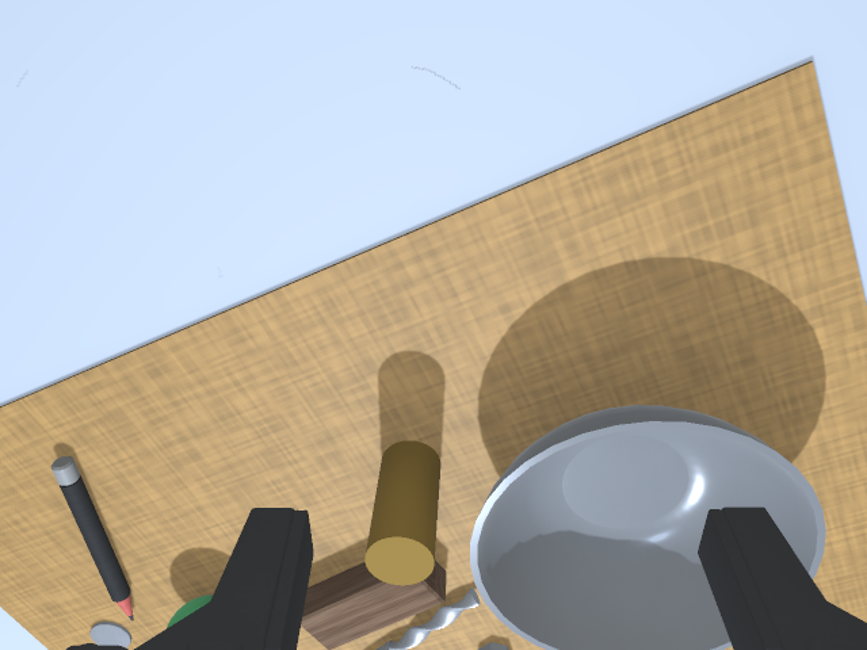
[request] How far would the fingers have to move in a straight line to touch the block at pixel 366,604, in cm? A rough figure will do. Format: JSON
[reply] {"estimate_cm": 26}
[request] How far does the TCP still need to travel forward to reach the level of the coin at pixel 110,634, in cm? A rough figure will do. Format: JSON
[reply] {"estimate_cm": 17}
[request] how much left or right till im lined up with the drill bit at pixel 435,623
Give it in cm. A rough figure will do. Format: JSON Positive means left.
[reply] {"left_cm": 1}
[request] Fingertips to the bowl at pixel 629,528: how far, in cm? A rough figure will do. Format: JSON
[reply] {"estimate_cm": 24}
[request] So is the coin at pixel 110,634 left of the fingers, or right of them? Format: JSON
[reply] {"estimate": "left"}
